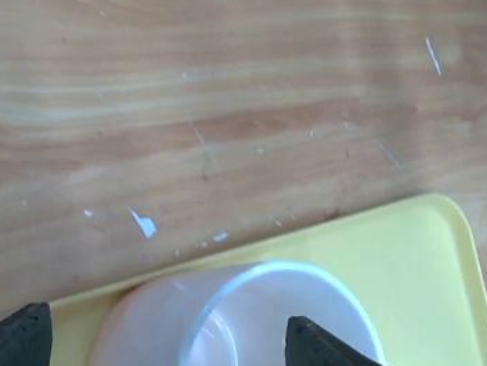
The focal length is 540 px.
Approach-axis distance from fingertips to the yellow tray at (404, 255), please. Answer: That'd be 133 mm.
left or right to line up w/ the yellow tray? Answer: Easy: right.
